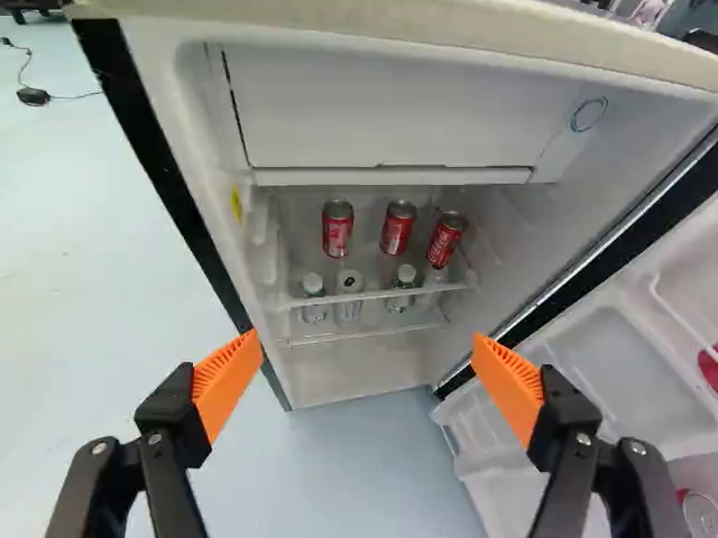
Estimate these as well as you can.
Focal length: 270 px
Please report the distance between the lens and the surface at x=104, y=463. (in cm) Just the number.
9.2
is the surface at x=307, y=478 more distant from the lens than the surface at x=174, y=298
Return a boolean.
false
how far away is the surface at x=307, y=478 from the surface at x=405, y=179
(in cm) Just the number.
67.1
